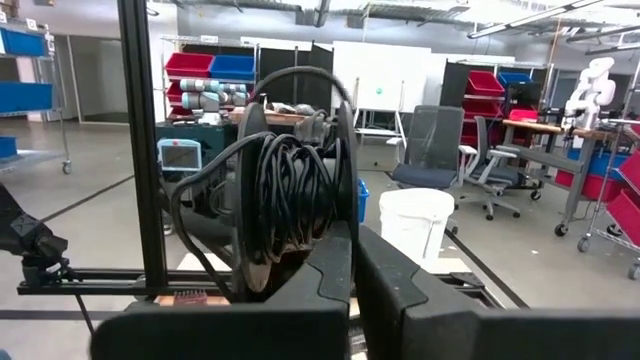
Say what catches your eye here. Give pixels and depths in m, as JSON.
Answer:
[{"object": "white bucket", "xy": [417, 225], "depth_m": 1.796}, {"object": "spool", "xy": [291, 180], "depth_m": 0.125}]

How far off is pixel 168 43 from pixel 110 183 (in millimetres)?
1809

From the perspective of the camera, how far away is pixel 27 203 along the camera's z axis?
9.403ft

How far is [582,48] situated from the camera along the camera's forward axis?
5.063 meters

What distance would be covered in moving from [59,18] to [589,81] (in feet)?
22.629

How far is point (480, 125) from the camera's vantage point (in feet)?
11.084

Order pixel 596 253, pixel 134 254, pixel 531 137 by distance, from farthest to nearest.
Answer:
pixel 531 137 > pixel 596 253 > pixel 134 254

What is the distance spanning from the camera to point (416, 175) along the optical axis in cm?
271.1

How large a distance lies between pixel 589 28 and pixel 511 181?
3.608m

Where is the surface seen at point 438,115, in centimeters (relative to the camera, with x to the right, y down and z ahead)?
(106.7, -60.1, 294.2)

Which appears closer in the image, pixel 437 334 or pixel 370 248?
pixel 437 334

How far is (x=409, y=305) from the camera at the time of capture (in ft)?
0.191

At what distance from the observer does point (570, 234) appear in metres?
2.996

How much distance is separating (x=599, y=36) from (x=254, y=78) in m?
5.210

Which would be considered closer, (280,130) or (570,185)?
(280,130)

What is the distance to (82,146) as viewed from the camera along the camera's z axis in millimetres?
4951

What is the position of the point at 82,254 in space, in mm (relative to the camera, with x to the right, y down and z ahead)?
(-1609, 492, 2153)

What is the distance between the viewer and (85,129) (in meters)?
5.607
